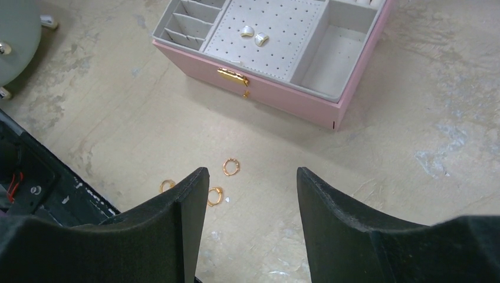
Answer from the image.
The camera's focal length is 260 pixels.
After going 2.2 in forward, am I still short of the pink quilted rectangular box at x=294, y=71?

yes

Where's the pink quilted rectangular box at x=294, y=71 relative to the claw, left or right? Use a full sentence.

In this image, the pink quilted rectangular box at x=294, y=71 sits on the gripper's right.

